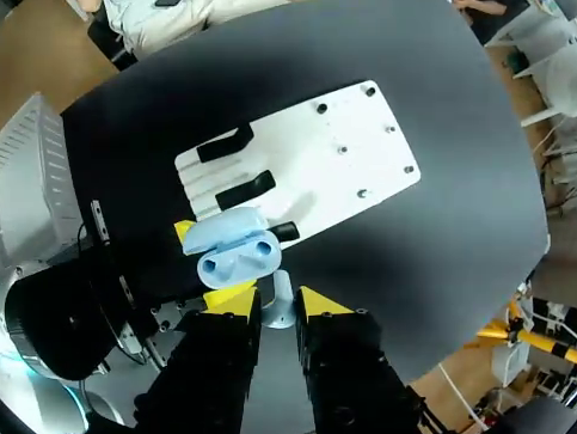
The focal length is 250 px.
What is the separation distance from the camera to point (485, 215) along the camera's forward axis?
347 mm

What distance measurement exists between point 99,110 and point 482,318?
0.76m

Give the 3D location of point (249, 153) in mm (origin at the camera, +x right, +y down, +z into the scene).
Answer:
(-48, -77, 300)

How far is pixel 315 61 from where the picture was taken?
0.31 meters

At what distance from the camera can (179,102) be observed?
29.7 centimetres

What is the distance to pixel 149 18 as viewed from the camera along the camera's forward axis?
47.3cm

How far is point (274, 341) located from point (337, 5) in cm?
53.9

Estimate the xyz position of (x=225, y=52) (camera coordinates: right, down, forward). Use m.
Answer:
(-0.092, -0.237, 0.301)

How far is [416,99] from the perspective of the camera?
329 mm

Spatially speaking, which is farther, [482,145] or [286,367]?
[482,145]

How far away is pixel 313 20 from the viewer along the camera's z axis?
0.31 meters

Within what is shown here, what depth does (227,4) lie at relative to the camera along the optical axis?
0.47m

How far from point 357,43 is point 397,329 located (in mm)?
447

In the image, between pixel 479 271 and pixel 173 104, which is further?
pixel 479 271

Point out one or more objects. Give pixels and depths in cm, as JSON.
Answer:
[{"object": "open blue earbud case", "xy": [233, 256], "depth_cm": 13.6}]

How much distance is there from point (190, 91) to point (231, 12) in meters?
0.40

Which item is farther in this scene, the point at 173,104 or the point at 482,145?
the point at 482,145

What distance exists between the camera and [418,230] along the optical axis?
33.1cm
